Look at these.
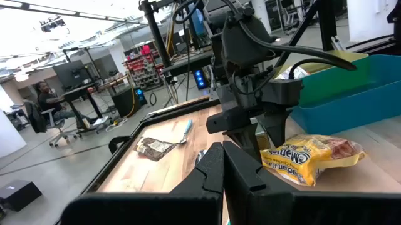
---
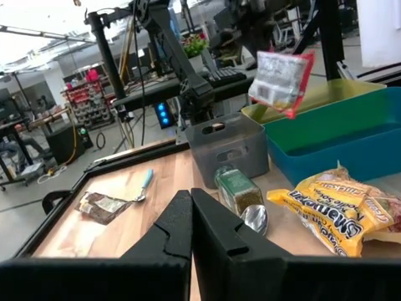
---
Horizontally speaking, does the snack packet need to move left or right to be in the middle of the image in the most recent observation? left
